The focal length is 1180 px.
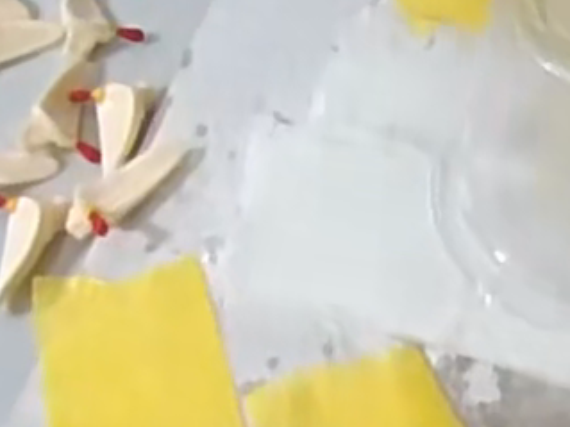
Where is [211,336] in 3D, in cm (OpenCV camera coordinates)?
(-0.8, 1.4, 13.6)

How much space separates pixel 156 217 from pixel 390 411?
3.9cm

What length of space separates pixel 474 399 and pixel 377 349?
1.2cm

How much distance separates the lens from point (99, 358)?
137 millimetres

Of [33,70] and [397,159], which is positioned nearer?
[397,159]

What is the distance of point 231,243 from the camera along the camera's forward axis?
0.464 feet

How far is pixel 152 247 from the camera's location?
5.69 inches

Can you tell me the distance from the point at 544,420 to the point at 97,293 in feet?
0.175

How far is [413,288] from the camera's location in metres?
0.134

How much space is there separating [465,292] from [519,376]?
0.011 m

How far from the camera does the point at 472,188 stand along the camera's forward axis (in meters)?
0.140

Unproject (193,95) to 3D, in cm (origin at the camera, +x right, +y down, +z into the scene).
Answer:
(-1.2, -1.6, 15.8)

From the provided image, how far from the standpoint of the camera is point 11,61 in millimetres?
166

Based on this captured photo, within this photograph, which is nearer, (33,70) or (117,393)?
(117,393)

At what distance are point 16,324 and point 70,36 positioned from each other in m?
0.042

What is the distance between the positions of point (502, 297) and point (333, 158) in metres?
0.028

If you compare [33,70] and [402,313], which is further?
[33,70]

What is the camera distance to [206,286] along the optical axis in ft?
0.457

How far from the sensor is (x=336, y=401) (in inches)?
5.10

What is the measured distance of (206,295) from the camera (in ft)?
0.456

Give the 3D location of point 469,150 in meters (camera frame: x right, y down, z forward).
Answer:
(0.022, -0.008, 0.143)
